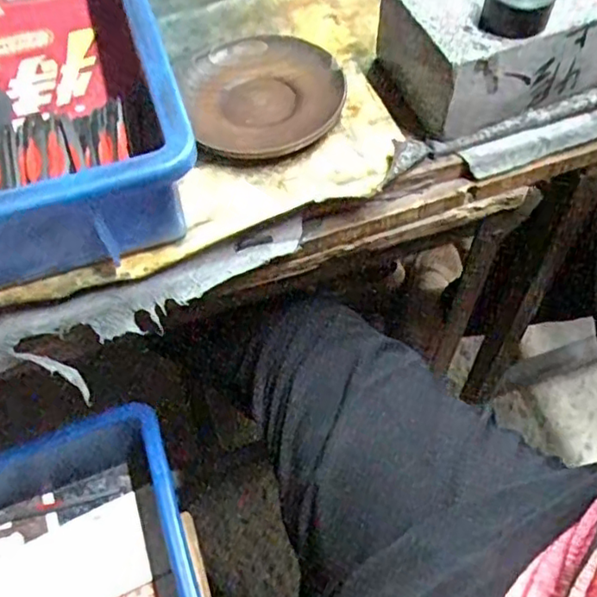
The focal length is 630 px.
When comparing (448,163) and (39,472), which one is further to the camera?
(39,472)

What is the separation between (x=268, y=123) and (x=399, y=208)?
4.22 inches

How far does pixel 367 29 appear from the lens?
0.457 meters

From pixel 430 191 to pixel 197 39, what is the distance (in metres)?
0.220

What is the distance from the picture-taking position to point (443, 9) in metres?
0.380

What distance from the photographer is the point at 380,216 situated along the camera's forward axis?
1.312ft

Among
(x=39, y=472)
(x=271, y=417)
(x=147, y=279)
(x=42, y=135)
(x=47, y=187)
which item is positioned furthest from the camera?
(x=39, y=472)

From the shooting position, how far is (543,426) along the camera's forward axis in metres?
0.886

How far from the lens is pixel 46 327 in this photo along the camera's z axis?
366 millimetres

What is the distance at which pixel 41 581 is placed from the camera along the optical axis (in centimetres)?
48.7

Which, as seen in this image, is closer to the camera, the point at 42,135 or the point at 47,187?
the point at 47,187

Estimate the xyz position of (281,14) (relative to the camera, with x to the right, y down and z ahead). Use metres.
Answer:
(-0.013, -0.225, 0.499)

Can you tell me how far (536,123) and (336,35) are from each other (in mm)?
161

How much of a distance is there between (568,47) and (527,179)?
3.26 inches

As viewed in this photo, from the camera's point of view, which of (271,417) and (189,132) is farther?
(271,417)

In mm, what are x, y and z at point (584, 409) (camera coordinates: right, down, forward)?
(404, 157, 891)

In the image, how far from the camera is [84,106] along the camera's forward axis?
427 millimetres

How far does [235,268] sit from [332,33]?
0.214 metres

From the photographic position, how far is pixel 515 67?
1.232 ft

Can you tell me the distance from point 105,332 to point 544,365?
673mm

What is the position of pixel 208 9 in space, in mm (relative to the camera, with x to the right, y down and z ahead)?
(-71, -226, 494)

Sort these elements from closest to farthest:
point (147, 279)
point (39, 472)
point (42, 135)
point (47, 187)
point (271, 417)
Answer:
point (47, 187) < point (147, 279) < point (42, 135) < point (271, 417) < point (39, 472)

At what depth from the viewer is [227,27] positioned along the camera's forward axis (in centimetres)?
49.1
